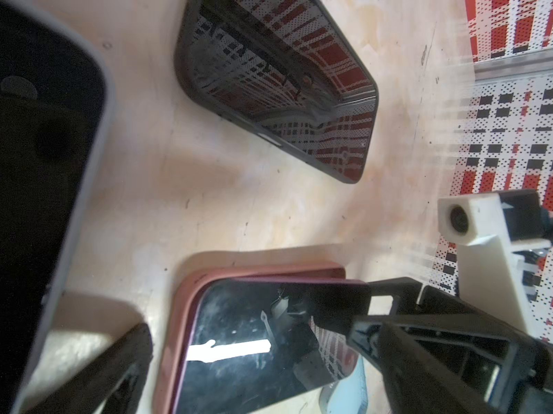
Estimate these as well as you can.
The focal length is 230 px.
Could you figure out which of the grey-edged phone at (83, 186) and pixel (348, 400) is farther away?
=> That would be pixel (348, 400).
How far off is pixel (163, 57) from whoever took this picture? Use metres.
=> Roughly 0.082 m from the viewpoint.
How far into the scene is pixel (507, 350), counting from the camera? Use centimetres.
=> 12.9 cm or so.
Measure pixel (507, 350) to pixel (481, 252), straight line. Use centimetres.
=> I get 6.1 cm.
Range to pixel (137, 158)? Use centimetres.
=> It's about 8.2 cm away.
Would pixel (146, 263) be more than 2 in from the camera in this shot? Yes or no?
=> yes
